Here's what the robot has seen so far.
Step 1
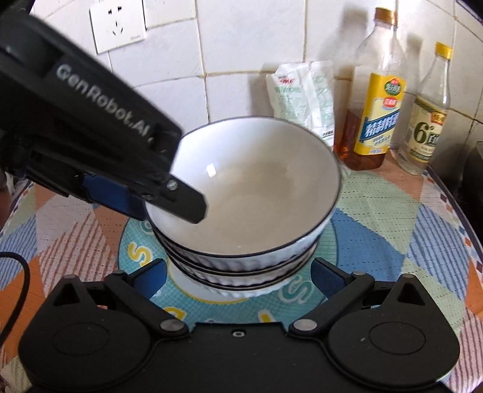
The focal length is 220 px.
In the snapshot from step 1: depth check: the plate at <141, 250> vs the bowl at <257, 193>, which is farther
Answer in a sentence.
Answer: That would be the plate.
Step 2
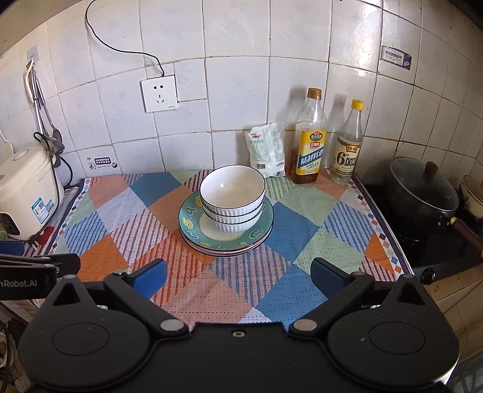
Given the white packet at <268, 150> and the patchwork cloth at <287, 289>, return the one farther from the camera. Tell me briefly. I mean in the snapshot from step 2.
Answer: The white packet, by depth.
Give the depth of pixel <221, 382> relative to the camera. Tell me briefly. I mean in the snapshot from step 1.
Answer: Depth: 1.5 in.
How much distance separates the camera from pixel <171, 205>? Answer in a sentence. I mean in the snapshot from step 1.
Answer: Pixel <171, 205> sits about 4.3 in away.
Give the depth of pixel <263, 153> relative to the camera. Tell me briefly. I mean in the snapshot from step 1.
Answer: Close to 5.8 in.
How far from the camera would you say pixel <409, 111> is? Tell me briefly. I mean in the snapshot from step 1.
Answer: Roughly 11.8 in from the viewpoint.
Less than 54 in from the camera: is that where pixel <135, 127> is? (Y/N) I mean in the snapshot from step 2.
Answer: Y
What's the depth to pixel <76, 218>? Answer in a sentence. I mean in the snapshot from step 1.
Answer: That's 11.3 in.
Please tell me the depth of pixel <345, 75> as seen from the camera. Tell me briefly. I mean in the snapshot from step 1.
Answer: Estimated at 11.1 in.
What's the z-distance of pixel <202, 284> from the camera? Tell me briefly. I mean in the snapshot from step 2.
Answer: 15.9 in or so.
